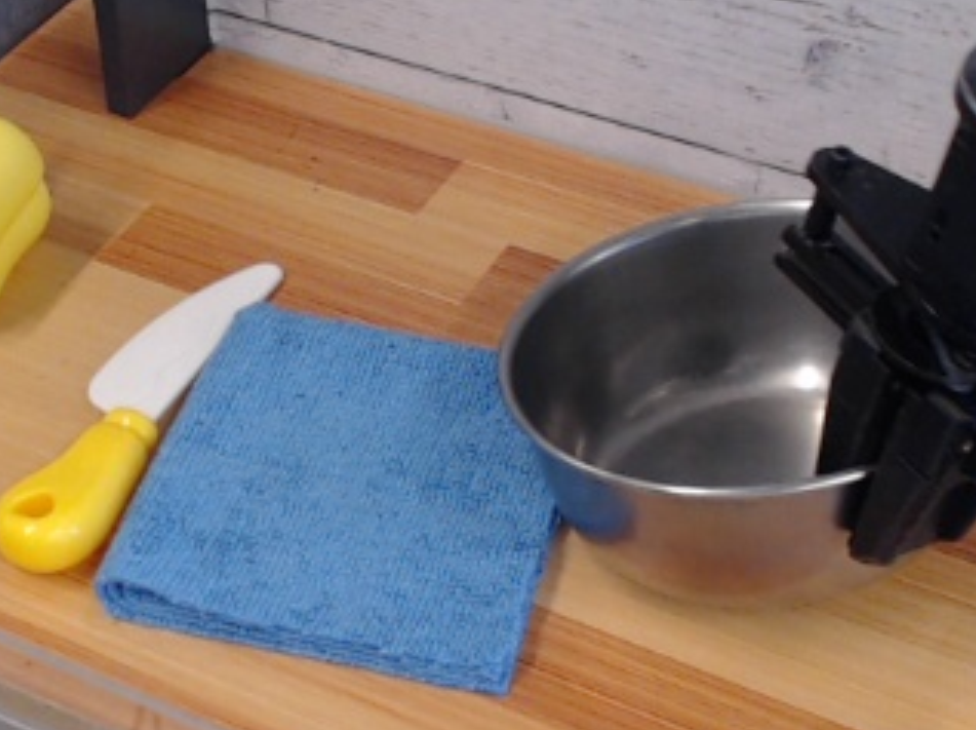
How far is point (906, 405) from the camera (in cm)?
39.1
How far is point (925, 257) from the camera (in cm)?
36.2
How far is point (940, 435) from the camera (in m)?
0.367
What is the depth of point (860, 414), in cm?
38.6
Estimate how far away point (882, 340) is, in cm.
37.7
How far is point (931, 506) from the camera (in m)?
0.376
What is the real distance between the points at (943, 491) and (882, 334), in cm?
3.4
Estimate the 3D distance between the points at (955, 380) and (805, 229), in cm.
5.2
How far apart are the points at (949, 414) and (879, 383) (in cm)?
2.0
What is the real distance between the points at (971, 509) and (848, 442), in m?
0.032
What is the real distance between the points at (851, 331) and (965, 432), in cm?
3.5
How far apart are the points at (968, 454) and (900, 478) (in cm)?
1.9
